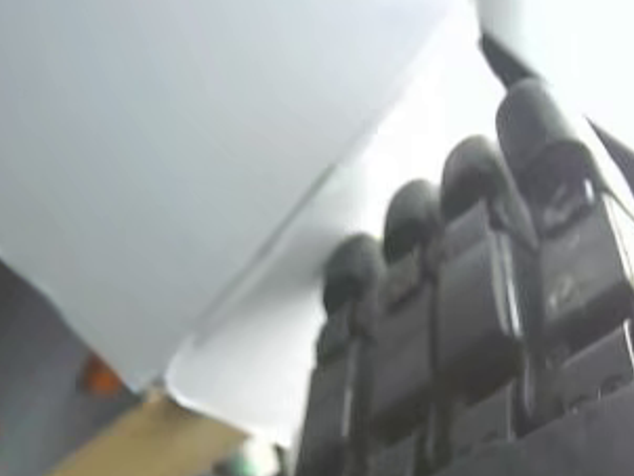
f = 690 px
Operator: How much deeper does the spot at (15, 68) sit in the image than the spot at (402, 15)?
(A) 15.4 centimeters
(B) 9.2 centimeters
(C) 3.2 centimeters
(D) 5.5 centimeters
Robot: (C)
Operator: Distance of the spot at (339, 105) relative to the spot at (143, 110)?
(A) 9.1 centimeters
(B) 5.7 centimeters
Robot: (B)
Operator: How far is the spot at (303, 168) from me, looking through this camera?
(A) 26.7 centimeters
(B) 37.7 centimeters
(C) 18.8 centimeters
Robot: (C)
